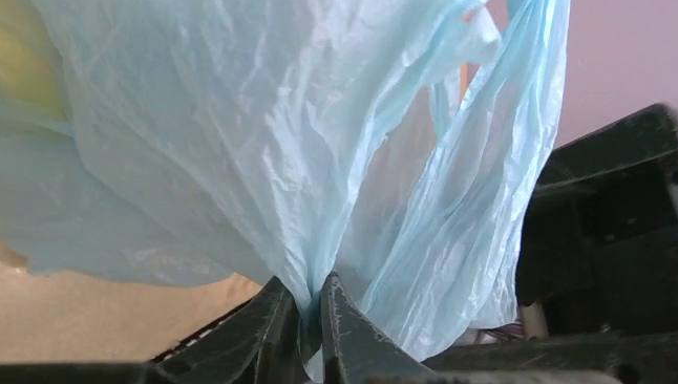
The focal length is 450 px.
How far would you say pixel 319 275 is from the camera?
0.141 m

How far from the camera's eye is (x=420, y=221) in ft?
0.565

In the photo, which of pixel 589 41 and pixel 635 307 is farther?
pixel 589 41

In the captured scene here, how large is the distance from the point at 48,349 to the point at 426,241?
0.221 metres

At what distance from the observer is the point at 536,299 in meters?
0.207

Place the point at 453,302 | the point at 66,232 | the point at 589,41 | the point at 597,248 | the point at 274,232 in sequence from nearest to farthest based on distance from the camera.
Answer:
the point at 274,232
the point at 453,302
the point at 597,248
the point at 66,232
the point at 589,41

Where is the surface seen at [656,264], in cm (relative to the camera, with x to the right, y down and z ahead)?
(12.0, 2.8, 17.0)

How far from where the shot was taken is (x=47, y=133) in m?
0.235

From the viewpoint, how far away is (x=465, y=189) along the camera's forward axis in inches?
6.96

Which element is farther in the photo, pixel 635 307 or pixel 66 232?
pixel 66 232

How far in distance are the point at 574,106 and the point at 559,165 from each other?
0.604m

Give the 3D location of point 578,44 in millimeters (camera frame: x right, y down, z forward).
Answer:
(362, -222, 685)

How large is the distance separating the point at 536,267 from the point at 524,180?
53 millimetres

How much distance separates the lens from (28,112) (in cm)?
22.7

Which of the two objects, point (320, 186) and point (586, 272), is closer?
point (320, 186)

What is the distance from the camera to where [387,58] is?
0.163 metres

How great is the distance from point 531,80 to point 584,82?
1.993 ft

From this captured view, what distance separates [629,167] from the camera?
0.174 metres

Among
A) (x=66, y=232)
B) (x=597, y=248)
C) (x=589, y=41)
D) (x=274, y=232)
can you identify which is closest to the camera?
(x=274, y=232)

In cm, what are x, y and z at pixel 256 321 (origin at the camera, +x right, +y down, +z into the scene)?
(-1.9, 2.9, 10.0)

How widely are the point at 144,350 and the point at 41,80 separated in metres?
0.179

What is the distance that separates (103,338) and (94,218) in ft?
0.282

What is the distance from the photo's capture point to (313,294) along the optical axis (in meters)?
0.137
